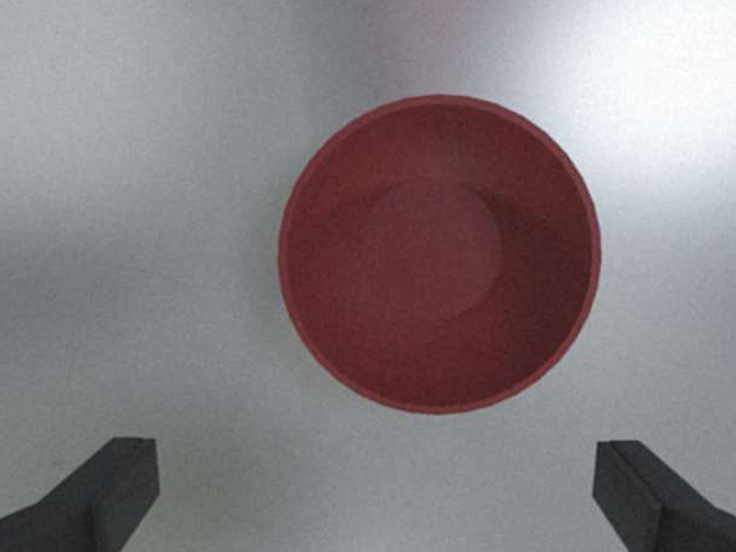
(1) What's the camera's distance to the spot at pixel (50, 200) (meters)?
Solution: It's 0.21 m away.
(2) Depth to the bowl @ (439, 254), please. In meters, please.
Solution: It's 0.20 m away.
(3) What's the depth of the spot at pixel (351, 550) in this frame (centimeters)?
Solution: 23 cm from the camera.
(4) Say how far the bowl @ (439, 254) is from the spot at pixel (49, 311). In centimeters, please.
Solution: The distance is about 17 cm.
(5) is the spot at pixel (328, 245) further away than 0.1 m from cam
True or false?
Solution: True
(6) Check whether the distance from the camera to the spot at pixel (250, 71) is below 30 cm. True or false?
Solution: True
